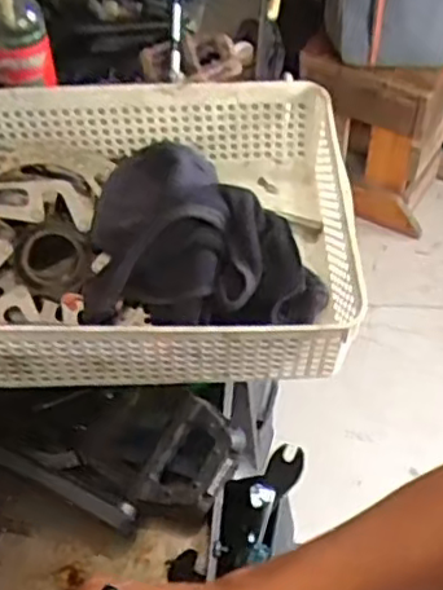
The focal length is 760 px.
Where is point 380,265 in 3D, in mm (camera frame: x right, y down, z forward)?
(390, -68, 1855)

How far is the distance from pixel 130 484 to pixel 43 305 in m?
0.15

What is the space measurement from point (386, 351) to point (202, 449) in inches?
45.47

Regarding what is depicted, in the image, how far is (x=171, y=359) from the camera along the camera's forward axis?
537 mm

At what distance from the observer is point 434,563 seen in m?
0.39

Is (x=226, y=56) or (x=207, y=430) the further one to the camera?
(x=226, y=56)

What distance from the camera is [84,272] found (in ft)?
1.92

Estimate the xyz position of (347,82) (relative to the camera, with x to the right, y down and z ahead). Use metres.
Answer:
(0.273, -0.448, 1.674)

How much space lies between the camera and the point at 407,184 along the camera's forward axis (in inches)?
72.43

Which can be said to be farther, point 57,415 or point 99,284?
point 57,415

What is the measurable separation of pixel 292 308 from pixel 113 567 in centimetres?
24.5

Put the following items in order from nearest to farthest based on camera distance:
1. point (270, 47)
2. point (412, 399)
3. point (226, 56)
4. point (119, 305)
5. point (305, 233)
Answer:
point (119, 305), point (305, 233), point (226, 56), point (270, 47), point (412, 399)

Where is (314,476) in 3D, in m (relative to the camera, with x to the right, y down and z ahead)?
(0.189, 0.374, 1.509)

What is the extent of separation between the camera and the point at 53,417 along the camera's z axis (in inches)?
25.86

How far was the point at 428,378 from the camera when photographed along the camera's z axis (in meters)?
1.65

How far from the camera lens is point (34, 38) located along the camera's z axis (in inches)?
31.53

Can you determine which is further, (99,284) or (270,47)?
(270,47)

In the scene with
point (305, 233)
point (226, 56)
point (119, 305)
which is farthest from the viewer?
point (226, 56)

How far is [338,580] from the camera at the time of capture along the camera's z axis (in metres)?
0.40

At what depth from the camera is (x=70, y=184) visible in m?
0.60

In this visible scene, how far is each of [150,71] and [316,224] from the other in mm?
364

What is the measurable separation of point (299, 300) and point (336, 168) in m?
0.10

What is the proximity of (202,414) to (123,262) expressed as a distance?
13.5 centimetres
